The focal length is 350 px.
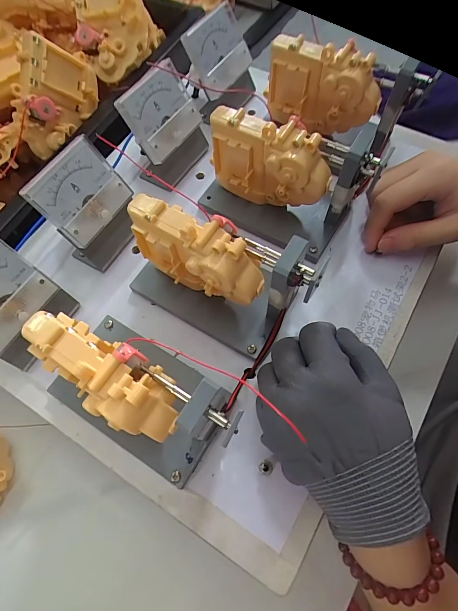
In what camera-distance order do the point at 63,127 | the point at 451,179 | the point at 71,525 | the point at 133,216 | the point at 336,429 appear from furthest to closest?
the point at 63,127, the point at 71,525, the point at 451,179, the point at 133,216, the point at 336,429

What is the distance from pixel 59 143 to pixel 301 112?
229 millimetres

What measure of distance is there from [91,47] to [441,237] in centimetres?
37.2

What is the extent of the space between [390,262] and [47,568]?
367mm

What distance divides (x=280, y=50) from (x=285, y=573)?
14.89 inches

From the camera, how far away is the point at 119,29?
34.5cm

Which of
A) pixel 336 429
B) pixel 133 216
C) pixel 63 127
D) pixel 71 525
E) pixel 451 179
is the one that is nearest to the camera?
pixel 336 429

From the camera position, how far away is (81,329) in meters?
0.20

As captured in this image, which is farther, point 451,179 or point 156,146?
point 156,146

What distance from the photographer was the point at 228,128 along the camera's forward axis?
25.3cm

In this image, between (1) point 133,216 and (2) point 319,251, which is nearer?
(1) point 133,216

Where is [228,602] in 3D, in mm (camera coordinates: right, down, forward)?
(-1, 224, 261)

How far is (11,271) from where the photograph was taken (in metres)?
0.24

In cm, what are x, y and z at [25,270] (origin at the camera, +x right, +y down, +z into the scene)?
(-14.3, -2.5, 24.2)

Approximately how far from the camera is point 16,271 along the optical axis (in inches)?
9.43

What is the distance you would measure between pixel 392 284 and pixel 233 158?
164 mm

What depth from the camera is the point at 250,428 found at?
0.24 meters

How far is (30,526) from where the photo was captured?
11.13 inches

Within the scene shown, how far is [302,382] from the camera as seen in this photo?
0.664 ft

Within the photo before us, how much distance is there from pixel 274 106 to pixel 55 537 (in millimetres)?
417

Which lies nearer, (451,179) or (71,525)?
(451,179)

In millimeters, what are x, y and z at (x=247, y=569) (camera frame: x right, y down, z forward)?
(12, 162, 211)

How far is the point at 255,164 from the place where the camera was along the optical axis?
27.0 cm
